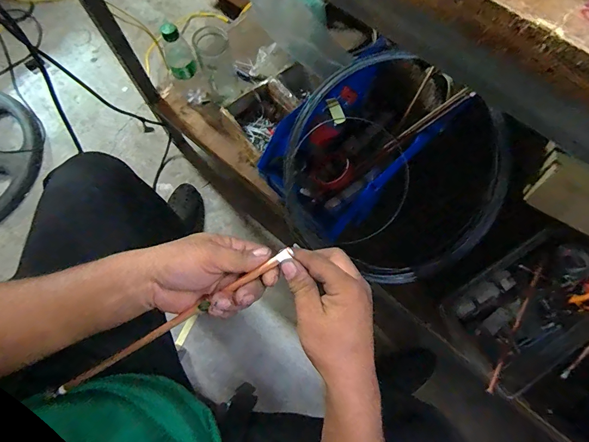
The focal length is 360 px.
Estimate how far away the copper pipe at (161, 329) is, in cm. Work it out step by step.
Opposite edges: (50, 396), (291, 251)
Physical size ≈ 28.3 cm
Size in the image = √((291 - 50)² + (396 - 251)²) = 281 px
Depth = focal length × physical size / size in the image = 360 × 28.3 / 281 = 36.3 cm
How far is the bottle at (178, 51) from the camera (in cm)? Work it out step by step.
Opposite edges: (163, 24), (189, 79)
Physical size ≈ 12.2 cm
Size in the image = √((189 - 163)² + (79 - 24)²) = 61 px
Depth = focal length × physical size / size in the image = 360 × 12.2 / 61 = 72.0 cm
